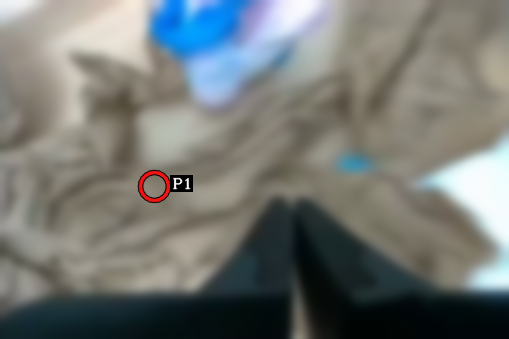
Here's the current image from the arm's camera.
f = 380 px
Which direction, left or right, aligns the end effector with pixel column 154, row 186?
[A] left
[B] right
A
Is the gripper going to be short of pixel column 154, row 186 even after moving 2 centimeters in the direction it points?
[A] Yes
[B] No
A
